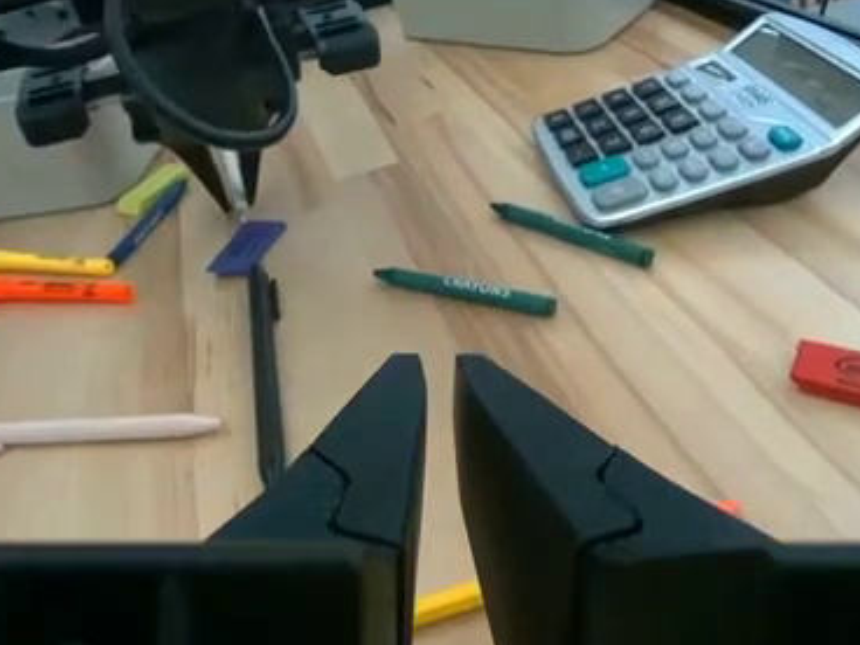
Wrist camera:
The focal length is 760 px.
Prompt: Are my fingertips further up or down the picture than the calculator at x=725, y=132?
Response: down

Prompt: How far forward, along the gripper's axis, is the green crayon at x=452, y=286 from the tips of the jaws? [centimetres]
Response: 21.3 centimetres

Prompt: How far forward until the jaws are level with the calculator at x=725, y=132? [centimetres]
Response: 26.3 centimetres

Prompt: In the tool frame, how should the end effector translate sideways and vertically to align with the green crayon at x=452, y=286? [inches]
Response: right 0.9 inches, down 2.9 inches

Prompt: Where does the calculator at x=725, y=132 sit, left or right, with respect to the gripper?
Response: right

